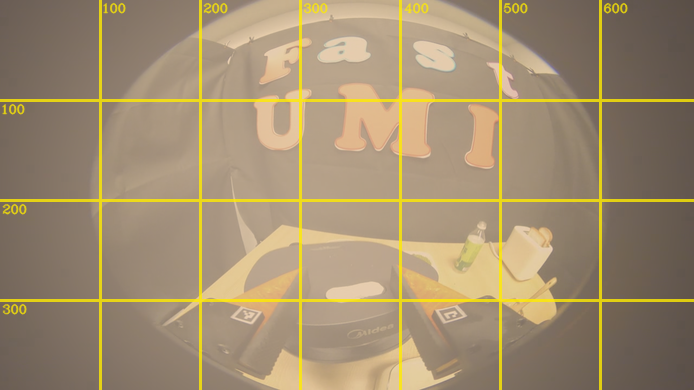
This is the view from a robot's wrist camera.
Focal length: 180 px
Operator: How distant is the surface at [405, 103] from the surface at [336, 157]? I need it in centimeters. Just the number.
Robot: 35.8
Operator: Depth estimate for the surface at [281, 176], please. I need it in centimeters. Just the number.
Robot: 78.2
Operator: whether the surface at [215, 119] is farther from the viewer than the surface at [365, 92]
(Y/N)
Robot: Y.
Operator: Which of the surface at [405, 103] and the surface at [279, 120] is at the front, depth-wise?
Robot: surface at [405, 103]
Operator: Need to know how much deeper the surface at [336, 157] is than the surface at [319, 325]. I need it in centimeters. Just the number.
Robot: 57.0
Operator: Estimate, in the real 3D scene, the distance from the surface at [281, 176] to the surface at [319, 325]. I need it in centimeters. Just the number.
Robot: 78.3
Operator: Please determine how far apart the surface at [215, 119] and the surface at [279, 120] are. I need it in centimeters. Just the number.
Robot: 41.9
